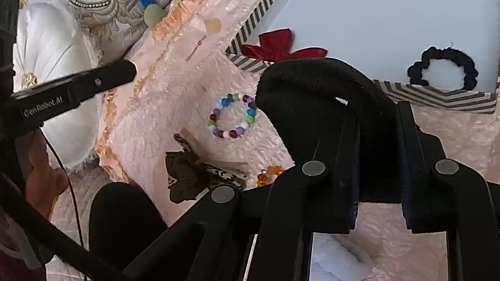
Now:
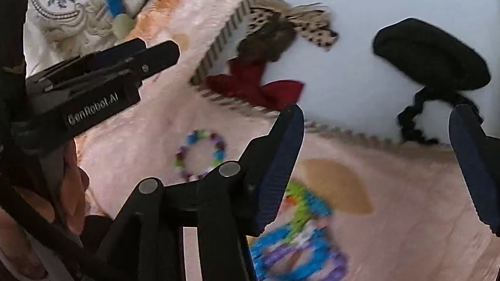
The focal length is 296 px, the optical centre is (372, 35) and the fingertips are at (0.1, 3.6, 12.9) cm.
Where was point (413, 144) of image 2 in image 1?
[420, 87]
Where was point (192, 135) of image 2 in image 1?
[226, 99]
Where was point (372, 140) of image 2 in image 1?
[385, 84]
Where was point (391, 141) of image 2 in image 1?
[401, 84]
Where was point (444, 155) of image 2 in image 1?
[447, 96]
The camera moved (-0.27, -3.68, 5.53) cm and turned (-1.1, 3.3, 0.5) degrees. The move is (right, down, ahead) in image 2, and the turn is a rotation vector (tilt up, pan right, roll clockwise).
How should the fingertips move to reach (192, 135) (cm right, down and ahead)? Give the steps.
Same point in image 1: (226, 99)
Lens distortion: too large to triangulate
Depth ≈ 27.7 cm
Right of the camera ≈ -20.4 cm
Down from the camera ≈ 11.3 cm
Offset = (right, down, depth) - fingertips = (-20.4, 11.3, 27.7) - (0.1, 3.6, 12.9) = (-20.5, 7.7, 14.8) cm
Between the fingers? no
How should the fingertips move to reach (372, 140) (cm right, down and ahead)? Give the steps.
Same point in image 1: (385, 84)
Lens distortion: small
Corrected for the turn = (385, 84) rotated by (1.1, -3.3, -0.5) degrees = (368, 78)
Disparity in y = 78 - 140 = -62 px
Pixels from centre = 78 - 35 = 43 px
Depth = (focal length * move down - pixels from centre * move ahead) / disparity = (296 * (-3.68) - 43 * 5.53) / (-62) = (-1089.28 - 237.79) / (-62) = -1327.07 / (-62) = 21.4 cm
Right of the camera ≈ 0.1 cm
Down from the camera ≈ 8.0 cm
Offset = (right, down, depth) - fingertips = (0.1, 8.0, 21.4) - (0.1, 3.6, 12.9) = (0.0, 4.4, 8.5) cm
Between the fingers? no
